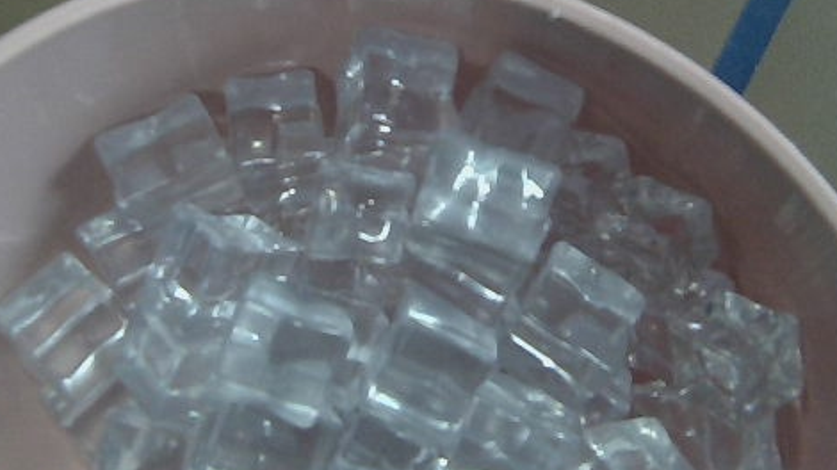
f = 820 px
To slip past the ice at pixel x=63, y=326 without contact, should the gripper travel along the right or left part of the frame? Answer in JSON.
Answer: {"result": "right"}
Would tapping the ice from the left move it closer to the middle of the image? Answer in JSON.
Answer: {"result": "yes"}
